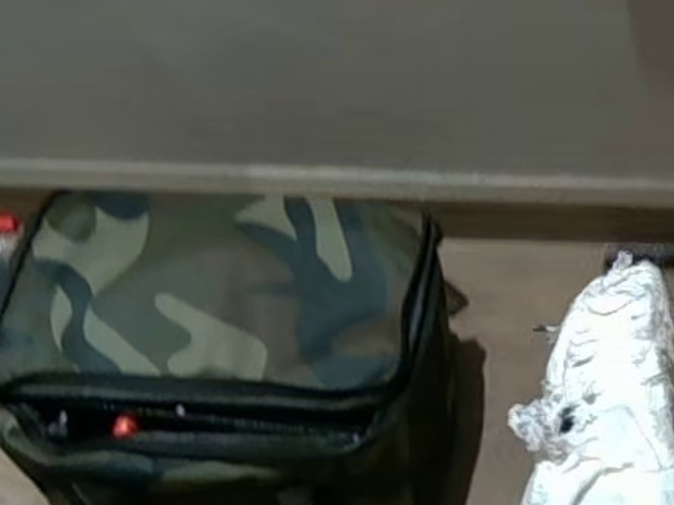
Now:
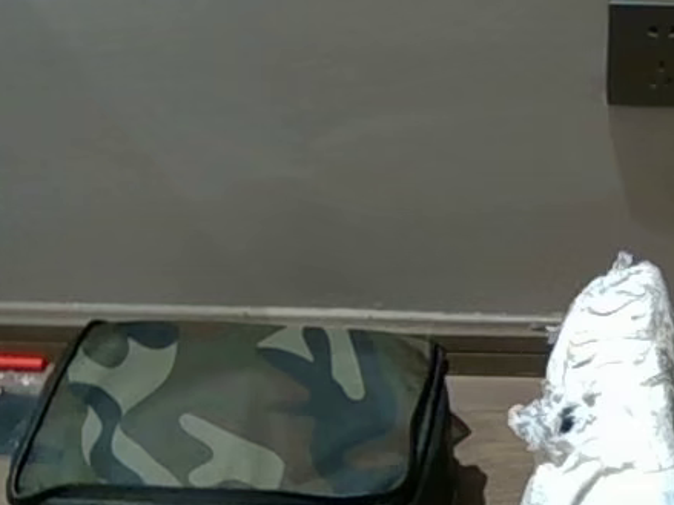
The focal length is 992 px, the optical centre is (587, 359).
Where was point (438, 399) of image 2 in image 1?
[431, 278]
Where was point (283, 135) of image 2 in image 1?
out of view
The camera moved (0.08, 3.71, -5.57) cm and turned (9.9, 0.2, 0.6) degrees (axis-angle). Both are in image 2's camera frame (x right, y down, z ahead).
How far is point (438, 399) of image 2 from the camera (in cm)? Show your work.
In image 1: (431, 278)
Lens distortion: small
With the camera's turn undone = (431, 278) rotated by (-9.9, -0.2, -0.6) degrees = (427, 452)
Shift in y = 452 - 399 = 53 px
Pixels from centre = 452 - 359 = 93 px
Depth = (focal length × move down - pixels from centre × move ahead) / shift = (992 × 3.71 - 93 × (-5.57)) / 53 = (3680.32 - (-518.01)) / 53 = 4198.33 / 53 = 79.2 cm
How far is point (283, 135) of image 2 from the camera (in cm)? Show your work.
In image 1: out of view, so can't triangulate
Depth by eye ≈ 87.2 cm
